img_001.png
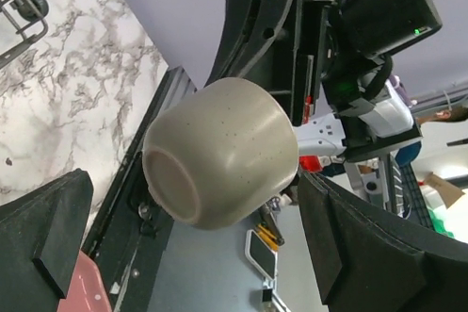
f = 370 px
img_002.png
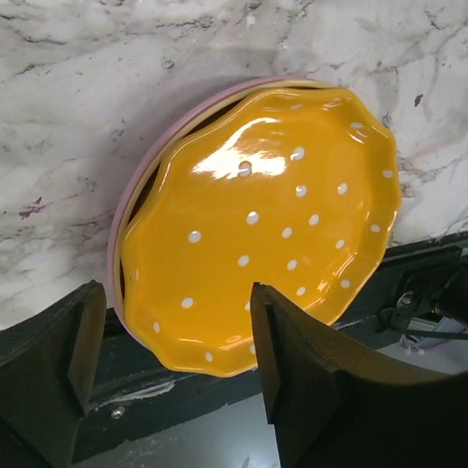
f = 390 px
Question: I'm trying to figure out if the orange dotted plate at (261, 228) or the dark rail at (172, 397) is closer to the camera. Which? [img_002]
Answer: the orange dotted plate

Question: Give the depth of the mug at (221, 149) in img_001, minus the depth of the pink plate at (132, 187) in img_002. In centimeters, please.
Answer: -4.6 cm

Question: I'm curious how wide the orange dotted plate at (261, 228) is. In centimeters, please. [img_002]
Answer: 18.3 cm

